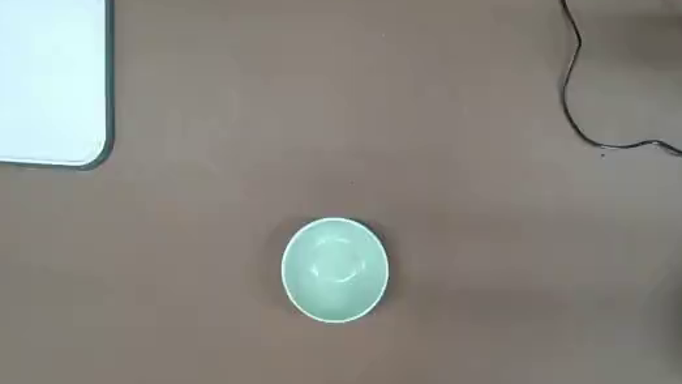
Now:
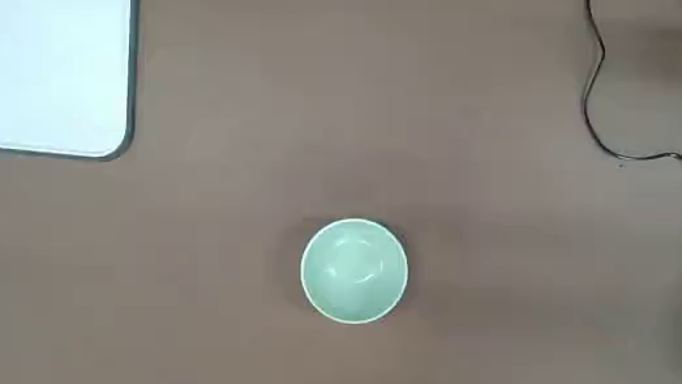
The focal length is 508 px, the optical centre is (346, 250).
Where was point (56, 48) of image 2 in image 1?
[33, 59]
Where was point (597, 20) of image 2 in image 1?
[572, 9]
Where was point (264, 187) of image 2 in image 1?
[243, 190]
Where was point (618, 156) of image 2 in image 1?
[600, 145]
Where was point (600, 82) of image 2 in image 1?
[578, 72]
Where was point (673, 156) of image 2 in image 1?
[655, 143]
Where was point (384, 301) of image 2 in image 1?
[366, 299]
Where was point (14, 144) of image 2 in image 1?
out of view
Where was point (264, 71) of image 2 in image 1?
[239, 73]
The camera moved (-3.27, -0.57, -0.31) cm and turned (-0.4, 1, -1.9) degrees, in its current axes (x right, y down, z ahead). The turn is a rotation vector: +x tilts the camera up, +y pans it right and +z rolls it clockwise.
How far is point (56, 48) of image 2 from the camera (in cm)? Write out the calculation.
In image 1: (33, 59)
Lens distortion: small
Without the rotation = (33, 59) rotated by (0.4, -1, 1.9) degrees = (26, 42)
Disparity in x = 26 - 56 = -30 px
Pixels from centre = 26 - 346 = -320 px
Depth = (focal length * move right - pixels from centre * move ahead) / disparity = (508 * (-3.27) - (-320) * (-0.31)) / (-30) = (-1661.16 - 99.2) / (-30) = -1760.36 / (-30) = 58.7 cm
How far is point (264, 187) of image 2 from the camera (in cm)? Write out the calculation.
In image 1: (243, 190)
Lens distortion: small
Without the rotation = (243, 190) rotated by (0.4, -1, 1.9) degrees = (236, 183)
Disparity in x = 236 - 264 = -28 px
Pixels from centre = 236 - 346 = -110 px
Depth = (focal length * move right - pixels from centre * move ahead) / disparity = (508 * (-3.27) - (-110) * (-0.31)) / (-28) = (-1661.16 - 34.1) / (-28) = -1695.26 / (-28) = 60.5 cm
